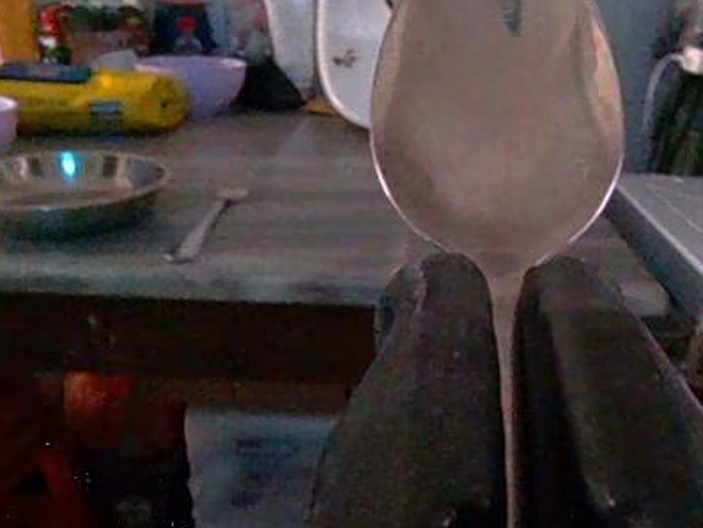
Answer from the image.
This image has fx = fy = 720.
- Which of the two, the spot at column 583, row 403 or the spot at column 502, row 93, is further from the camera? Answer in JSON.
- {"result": "spot at column 502, row 93"}
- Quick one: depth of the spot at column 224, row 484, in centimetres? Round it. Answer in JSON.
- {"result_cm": 94}
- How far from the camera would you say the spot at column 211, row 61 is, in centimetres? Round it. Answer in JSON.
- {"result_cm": 96}
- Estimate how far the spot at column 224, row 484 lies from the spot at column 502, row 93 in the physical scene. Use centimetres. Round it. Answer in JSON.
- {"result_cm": 90}
